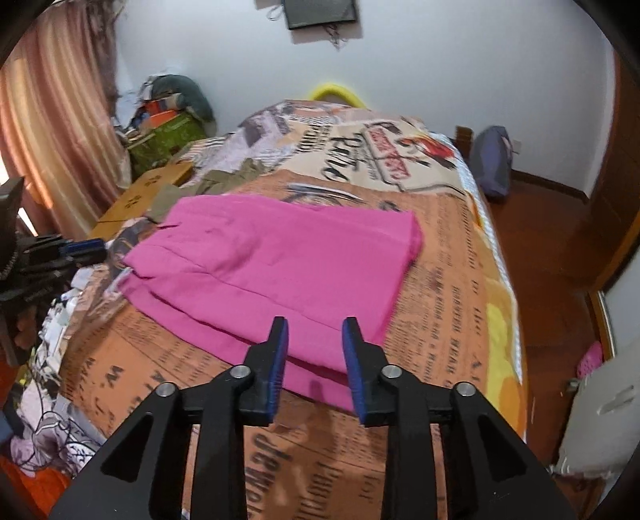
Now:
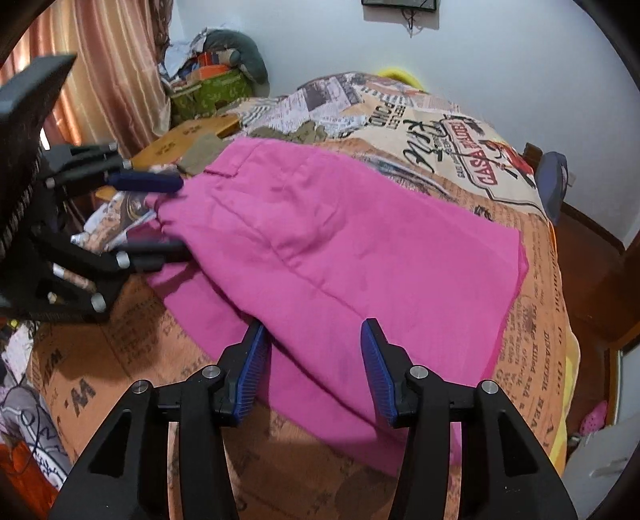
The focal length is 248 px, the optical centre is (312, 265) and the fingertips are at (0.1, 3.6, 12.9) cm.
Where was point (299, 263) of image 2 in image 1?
[228, 278]
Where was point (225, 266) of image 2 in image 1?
[182, 296]
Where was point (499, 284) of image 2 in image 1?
[389, 259]
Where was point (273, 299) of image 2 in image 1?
[214, 305]
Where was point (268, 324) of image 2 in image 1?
[214, 321]
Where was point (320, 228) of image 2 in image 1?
[239, 251]
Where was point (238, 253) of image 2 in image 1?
[188, 285]
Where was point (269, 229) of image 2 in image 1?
[206, 260]
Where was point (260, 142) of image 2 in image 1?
[193, 199]
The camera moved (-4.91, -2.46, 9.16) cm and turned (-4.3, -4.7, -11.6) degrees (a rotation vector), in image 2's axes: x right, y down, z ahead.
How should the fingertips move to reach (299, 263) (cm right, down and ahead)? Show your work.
In image 1: (228, 278)
Lens distortion: too large to triangulate
Depth ≈ 16.1 cm
Right of the camera = (x − centre x) × depth / focal length = (299 − 312) × 16.1 / 248 = -0.8 cm
Down from the camera = (y − centre y) × depth / focal length = (263 − 265) × 16.1 / 248 = -0.1 cm
Offset = (right, down, depth) − fingertips = (-0.8, -0.1, 16.1) − (0.1, 3.6, 12.9) = (-0.9, -3.7, 3.2) cm
If I closed now, would that point be between the fingertips? no
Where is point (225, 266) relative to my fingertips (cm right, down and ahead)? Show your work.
In image 1: (182, 296)
Lens distortion: significant, but it mostly cancels in the depth
Corrected for the turn = (182, 296) rotated by (4.3, 4.7, 11.6) degrees = (206, 253)
Parallax in x = 206 − 225 = -19 px
Pixels from centre = 206 − 312 = -106 px
Depth = (focal length × move right − pixels from centre × move ahead) / parallax = (248 × (-4.91) − (-106) × 9.16) / (-19) = (-1217.68 − (-970.96)) / (-19) = -246.72 / (-19) = 13.0 cm
Right of the camera ≈ -4.8 cm
Down from the camera ≈ 0.0 cm
Offset = (right, down, depth) − fingertips = (-4.8, 0.0, 13.0) − (0.1, 3.6, 12.9) = (-4.9, -3.6, 0.1) cm
If I closed now, would that point be between the fingertips? no
